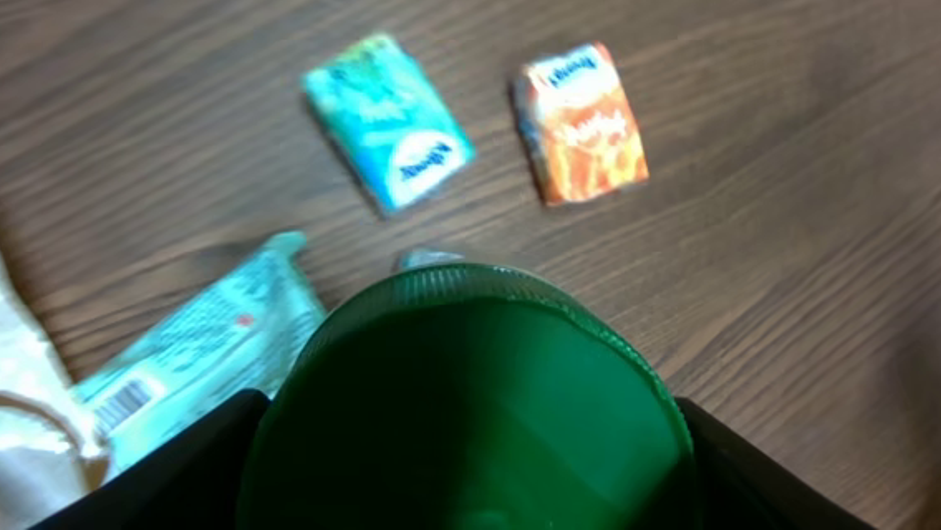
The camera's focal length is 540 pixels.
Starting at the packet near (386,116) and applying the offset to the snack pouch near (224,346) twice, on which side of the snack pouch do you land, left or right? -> Left.
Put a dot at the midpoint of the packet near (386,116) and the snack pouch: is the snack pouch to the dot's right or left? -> Left.
